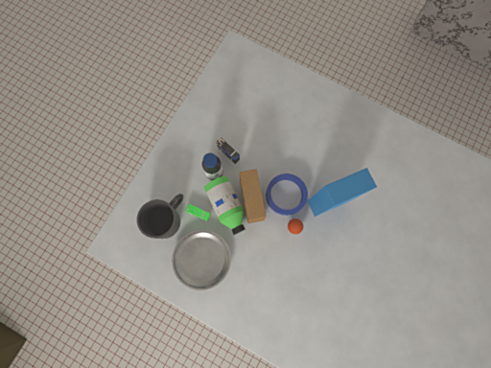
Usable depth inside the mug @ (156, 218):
0.070 m
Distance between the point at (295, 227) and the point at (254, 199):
0.120 m
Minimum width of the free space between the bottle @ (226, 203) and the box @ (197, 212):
0.014 m
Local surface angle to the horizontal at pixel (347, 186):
0°
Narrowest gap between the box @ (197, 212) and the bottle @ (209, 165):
0.075 m
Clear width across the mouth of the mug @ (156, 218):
0.075 m
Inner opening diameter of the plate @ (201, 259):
0.127 m
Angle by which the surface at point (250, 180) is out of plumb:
90°
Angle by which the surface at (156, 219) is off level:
0°
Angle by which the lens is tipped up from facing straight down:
12°
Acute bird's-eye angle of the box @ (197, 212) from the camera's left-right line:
24°
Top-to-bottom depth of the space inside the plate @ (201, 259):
0.013 m
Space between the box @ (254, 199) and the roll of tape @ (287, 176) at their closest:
0.015 m
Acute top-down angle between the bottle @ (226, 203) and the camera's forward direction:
28°
